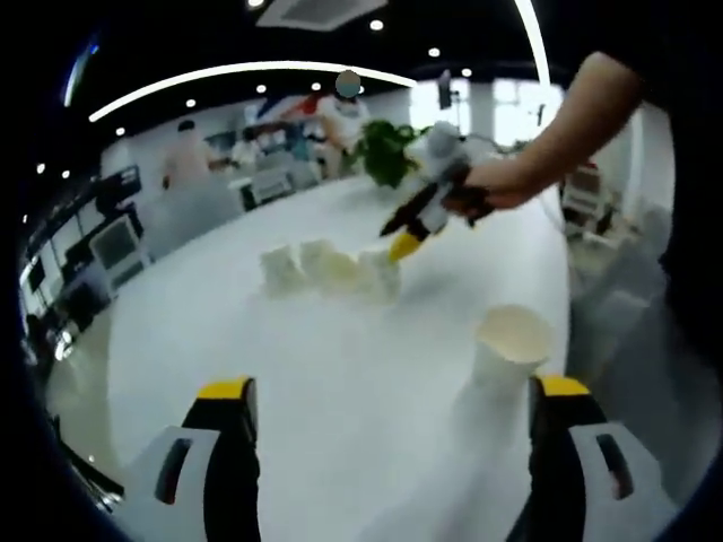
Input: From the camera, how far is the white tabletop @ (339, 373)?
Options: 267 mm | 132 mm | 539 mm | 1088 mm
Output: 267 mm
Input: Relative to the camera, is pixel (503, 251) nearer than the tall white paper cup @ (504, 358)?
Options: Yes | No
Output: No
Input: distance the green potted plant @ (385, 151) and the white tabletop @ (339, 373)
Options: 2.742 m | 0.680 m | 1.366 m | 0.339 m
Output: 0.680 m
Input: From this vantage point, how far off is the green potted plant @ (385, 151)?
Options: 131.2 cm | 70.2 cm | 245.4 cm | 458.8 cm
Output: 70.2 cm
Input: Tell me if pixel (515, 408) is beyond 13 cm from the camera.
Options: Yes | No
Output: Yes
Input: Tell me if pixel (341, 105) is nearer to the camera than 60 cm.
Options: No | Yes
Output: No
